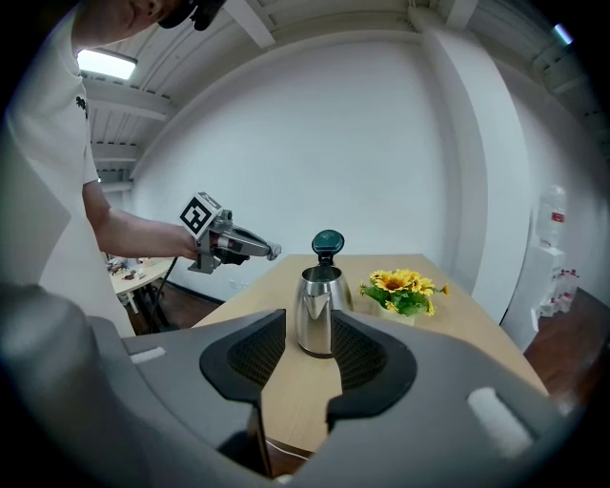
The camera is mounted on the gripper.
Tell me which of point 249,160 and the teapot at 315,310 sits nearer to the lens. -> the teapot at 315,310
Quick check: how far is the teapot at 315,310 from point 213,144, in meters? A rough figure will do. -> 1.73 metres
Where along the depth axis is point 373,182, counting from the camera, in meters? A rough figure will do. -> 0.87 metres
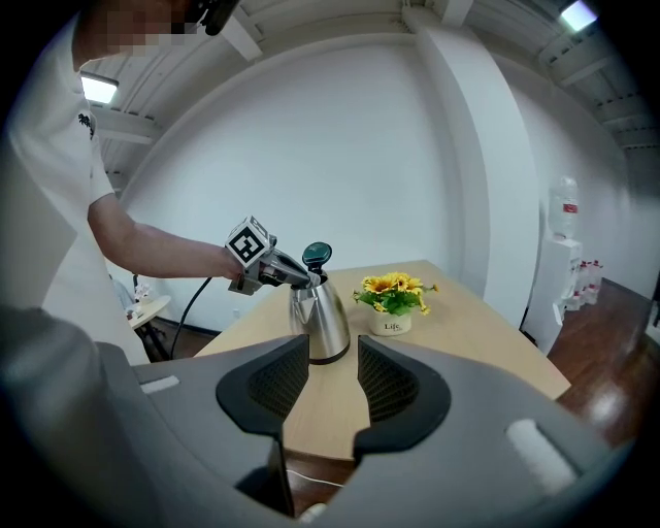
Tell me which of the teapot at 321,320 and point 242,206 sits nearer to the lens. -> the teapot at 321,320
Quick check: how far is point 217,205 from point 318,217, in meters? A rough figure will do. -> 0.96 metres
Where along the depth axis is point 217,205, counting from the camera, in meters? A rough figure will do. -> 1.17 metres
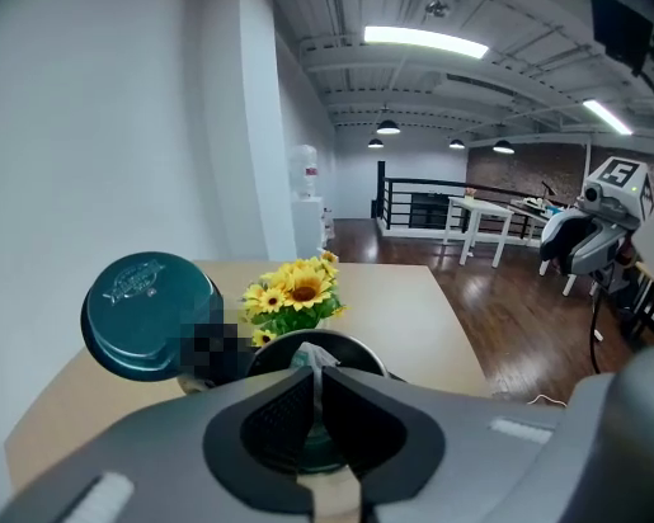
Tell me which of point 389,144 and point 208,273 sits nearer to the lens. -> point 208,273
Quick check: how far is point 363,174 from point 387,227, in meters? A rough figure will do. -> 2.43 metres
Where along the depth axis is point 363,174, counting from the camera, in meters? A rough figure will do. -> 4.84 metres
